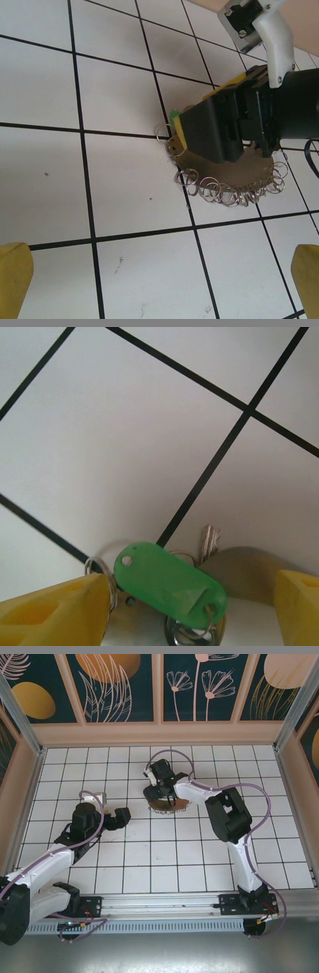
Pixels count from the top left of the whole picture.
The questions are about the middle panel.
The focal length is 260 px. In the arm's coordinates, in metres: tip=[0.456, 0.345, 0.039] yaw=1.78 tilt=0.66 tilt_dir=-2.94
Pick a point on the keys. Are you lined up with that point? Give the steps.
Keys: at (168, 584)
Spot straight below the gripper: (190, 581)
Offset right in the picture ≈ -0.009 m
Offset up in the picture ≈ -0.001 m
Picture right, in the arm's axes = (cos(yaw), sin(yaw)) = (cos(1.78), sin(1.78)) = (-0.208, 0.978)
Picture up, in the arm's axes = (-sin(yaw), cos(yaw)) = (-0.978, -0.208)
Move = offset right * picture right + offset up * picture up = -0.009 * (-0.208, 0.978) + (-0.001) * (-0.978, -0.208) = (0.003, -0.009) m
Goal = tip + move = (0.456, 0.345) + (0.003, -0.009) = (0.459, 0.336) m
Distance to move = sqrt(0.003^2 + (-0.009)^2) = 0.009 m
Lined up (within 0.02 m)? 0.009 < 0.02, so yes
